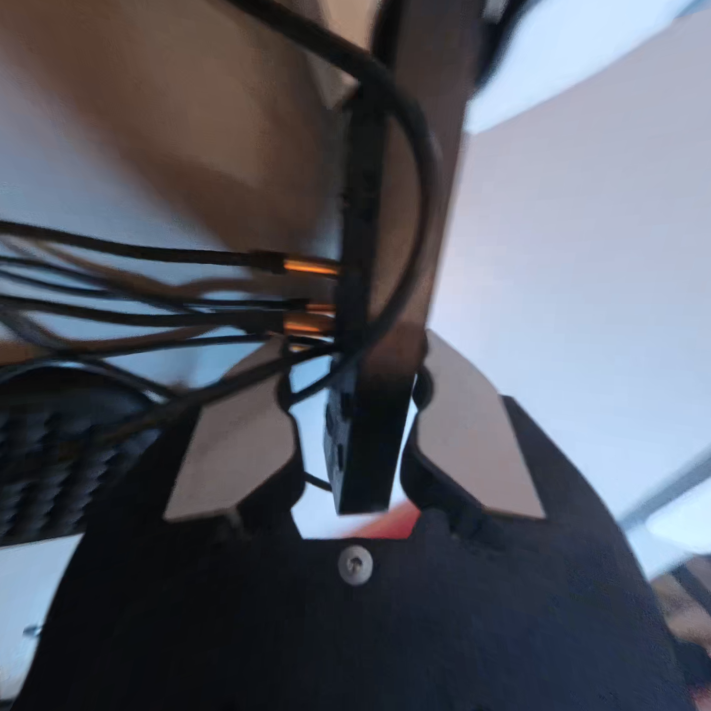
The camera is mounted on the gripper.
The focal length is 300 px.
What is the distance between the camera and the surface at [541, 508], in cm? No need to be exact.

Around 6 centimeters.

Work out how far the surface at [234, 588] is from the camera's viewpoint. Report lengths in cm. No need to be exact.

I'd say 5 centimeters.

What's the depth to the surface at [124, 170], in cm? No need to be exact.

Depth: 12 centimeters.

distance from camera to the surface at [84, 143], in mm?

I'd estimate 113 millimeters.

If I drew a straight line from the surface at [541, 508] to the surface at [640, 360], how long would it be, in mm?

Roughly 224 millimeters in a straight line.

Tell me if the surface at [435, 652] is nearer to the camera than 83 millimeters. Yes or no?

Yes

